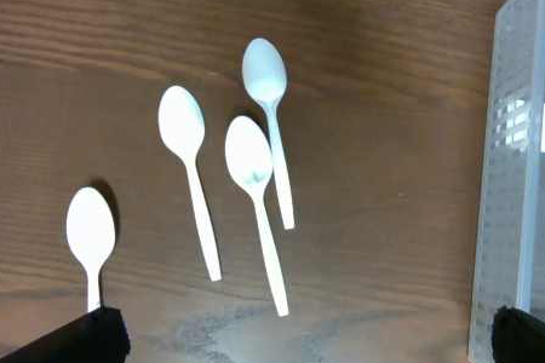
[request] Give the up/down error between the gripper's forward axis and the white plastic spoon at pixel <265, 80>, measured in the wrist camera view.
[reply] 0.4 inches up
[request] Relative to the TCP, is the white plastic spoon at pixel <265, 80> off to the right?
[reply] no
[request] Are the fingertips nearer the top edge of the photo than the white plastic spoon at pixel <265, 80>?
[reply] no
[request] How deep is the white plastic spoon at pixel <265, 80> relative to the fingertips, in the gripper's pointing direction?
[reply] about 10.7 inches
